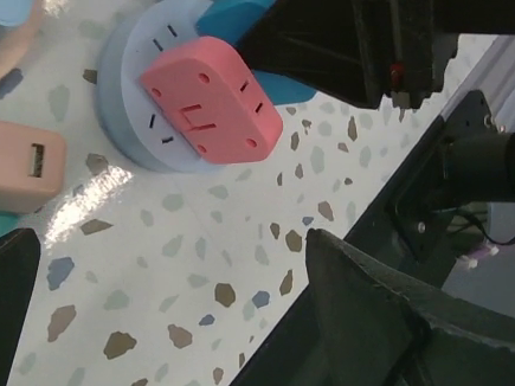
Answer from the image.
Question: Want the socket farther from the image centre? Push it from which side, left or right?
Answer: right

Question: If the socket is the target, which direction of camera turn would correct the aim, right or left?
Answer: left

